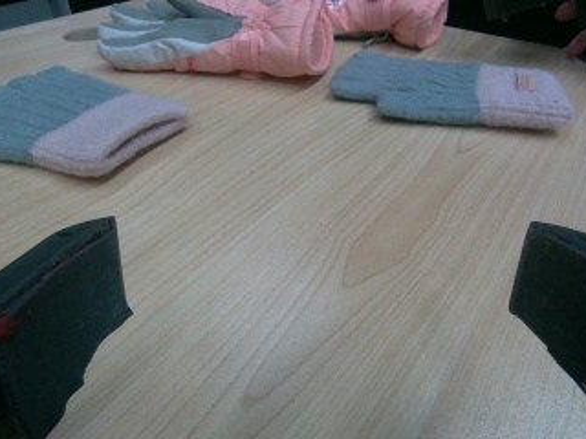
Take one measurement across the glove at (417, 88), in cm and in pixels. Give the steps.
Actual size ≈ 15.4 cm
Opposite edges: (332, 79), (572, 105)
Size in pixels = sqrt((572 - 332)^2 + (105 - 79)^2) = 241 px
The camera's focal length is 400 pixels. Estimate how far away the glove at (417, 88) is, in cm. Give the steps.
Depth = focal length * actual size / size in pixels = 400 * 15.4 / 241 = 25.6 cm
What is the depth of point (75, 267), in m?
0.071
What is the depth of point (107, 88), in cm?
28.3
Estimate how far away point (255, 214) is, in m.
0.194
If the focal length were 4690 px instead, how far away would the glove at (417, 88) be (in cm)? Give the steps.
Depth = focal length * actual size / size in pixels = 4690 * 15.4 / 241 = 299.7 cm
